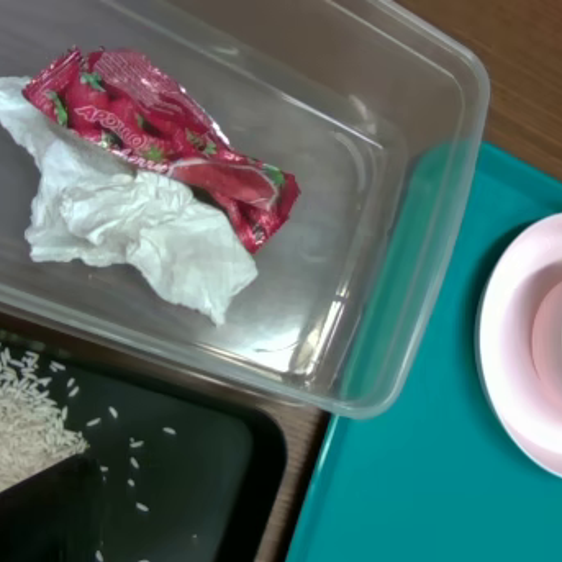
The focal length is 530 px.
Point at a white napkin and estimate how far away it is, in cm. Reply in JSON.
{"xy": [118, 215], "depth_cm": 25.6}
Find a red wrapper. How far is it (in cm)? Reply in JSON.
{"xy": [100, 90], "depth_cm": 25.2}
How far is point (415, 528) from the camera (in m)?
0.33
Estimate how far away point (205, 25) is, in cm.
30.9
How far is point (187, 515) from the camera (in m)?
0.28
